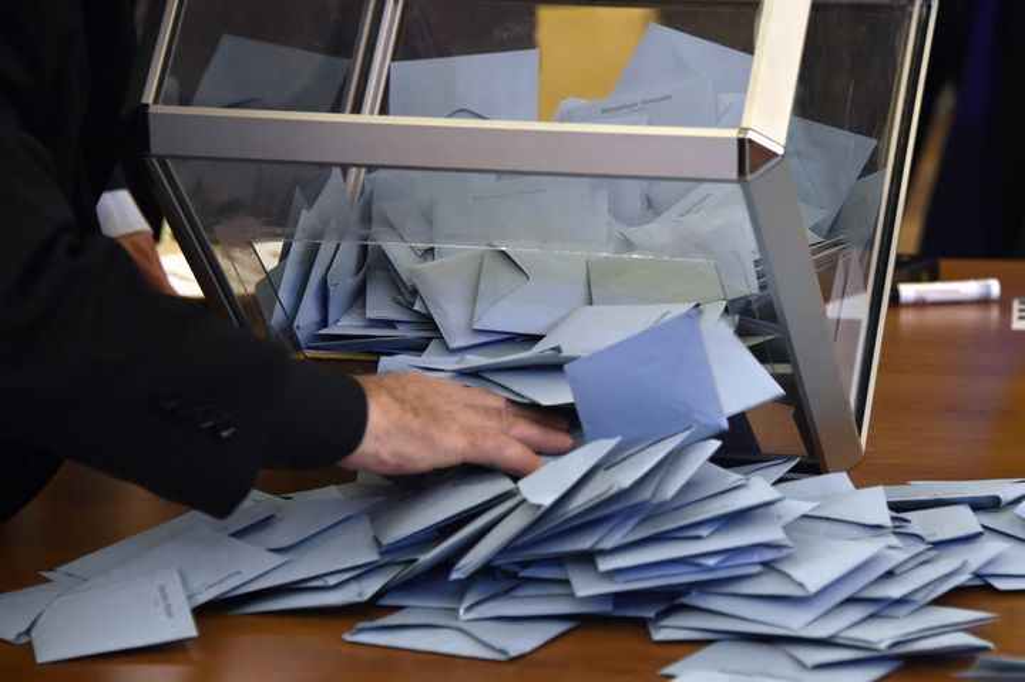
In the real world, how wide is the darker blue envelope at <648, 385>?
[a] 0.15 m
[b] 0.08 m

[b] 0.08 m

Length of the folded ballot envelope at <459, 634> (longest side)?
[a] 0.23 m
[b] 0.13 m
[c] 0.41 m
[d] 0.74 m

[b] 0.13 m

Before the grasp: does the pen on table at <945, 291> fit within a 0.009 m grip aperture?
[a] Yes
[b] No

[b] No

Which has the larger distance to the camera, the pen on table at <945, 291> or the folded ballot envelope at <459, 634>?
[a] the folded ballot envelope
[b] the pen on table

[b] the pen on table

